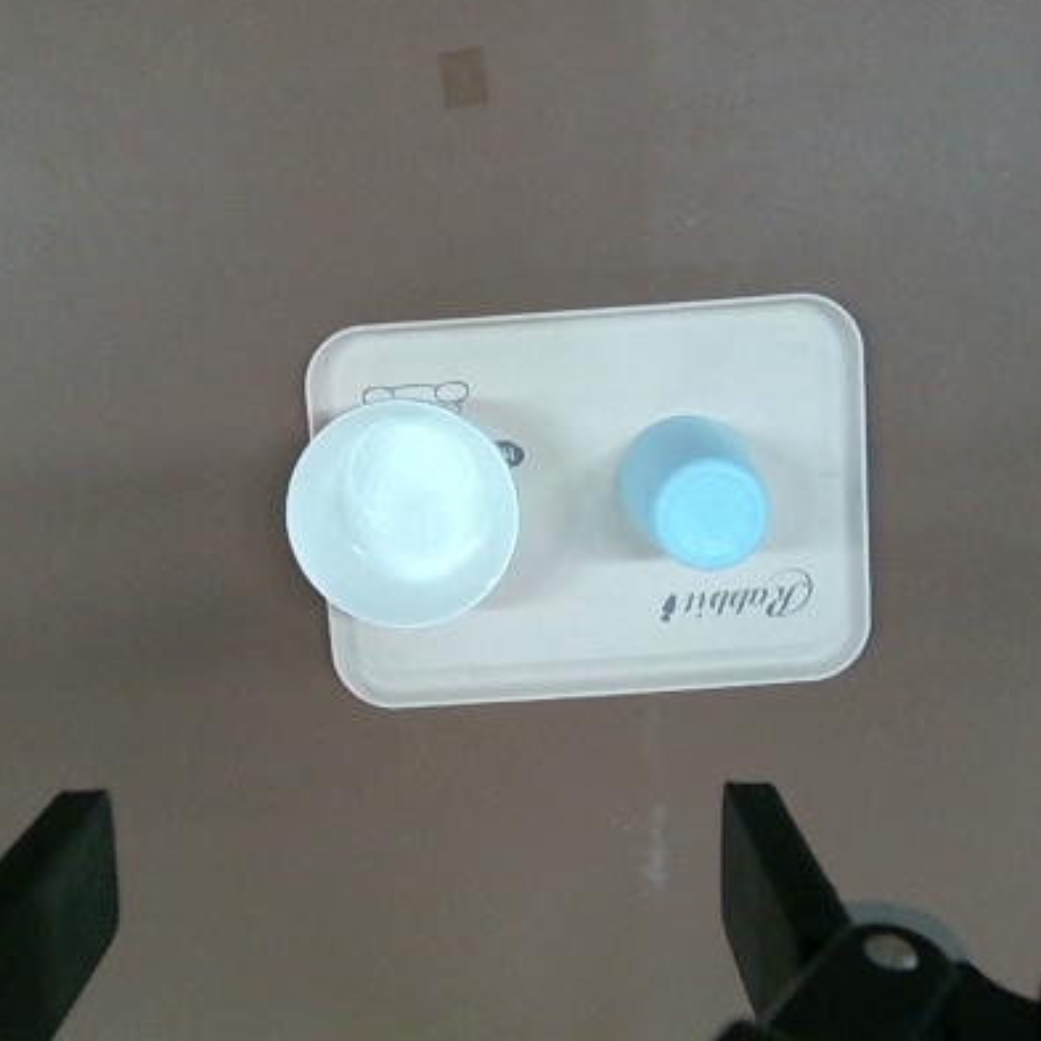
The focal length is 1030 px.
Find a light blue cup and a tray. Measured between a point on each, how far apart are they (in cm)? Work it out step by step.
Light blue cup: at (695, 496), depth ≈ 49.0 cm
Tray: at (594, 615), depth ≈ 58.8 cm
Gap in the image plane ≈ 8.5 cm
Depth gap = 58.8 - 49.0 = 9.8 cm
Total distance = √(gap in the image plane² + depth gap²) = √(8.5² + 9.8²) = 13.0 cm
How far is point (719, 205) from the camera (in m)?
0.557
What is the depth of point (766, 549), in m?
0.581
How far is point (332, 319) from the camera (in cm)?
57.0
